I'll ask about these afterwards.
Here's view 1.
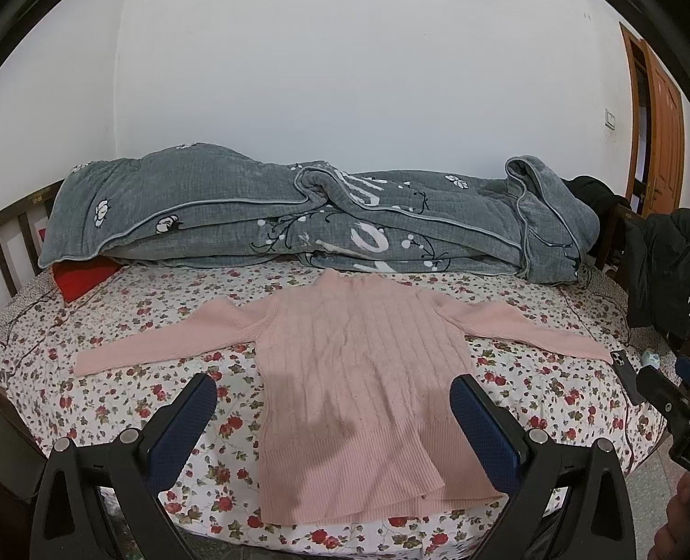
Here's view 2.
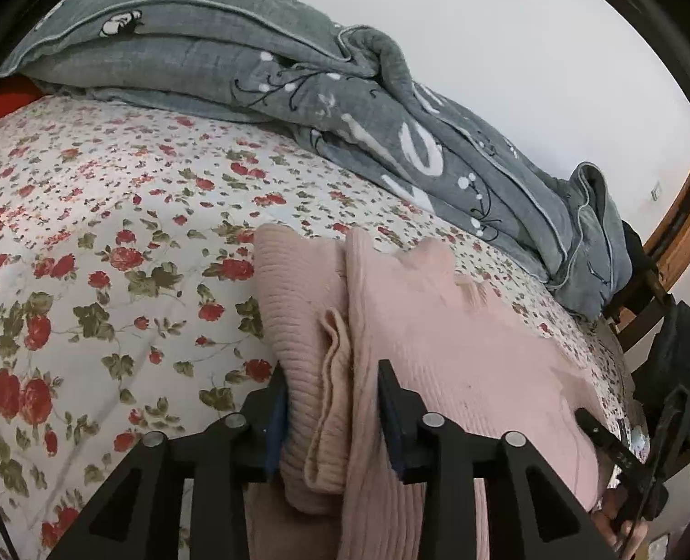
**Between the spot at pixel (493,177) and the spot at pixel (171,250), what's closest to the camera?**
spot at pixel (171,250)

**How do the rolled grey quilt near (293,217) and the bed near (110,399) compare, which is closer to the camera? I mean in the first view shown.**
bed

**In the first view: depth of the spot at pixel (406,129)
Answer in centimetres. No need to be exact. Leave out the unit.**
86

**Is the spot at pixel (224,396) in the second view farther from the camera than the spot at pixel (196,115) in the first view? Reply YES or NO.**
NO

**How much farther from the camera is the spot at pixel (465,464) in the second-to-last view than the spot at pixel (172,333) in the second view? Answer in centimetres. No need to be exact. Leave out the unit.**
15

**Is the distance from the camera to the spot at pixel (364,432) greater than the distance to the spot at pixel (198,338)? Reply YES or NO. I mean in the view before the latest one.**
NO

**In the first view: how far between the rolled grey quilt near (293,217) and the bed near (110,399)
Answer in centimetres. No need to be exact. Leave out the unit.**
56

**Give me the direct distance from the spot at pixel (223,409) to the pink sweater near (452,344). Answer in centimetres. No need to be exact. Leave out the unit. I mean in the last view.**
16

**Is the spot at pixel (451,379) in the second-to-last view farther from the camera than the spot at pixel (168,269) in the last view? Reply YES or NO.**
YES

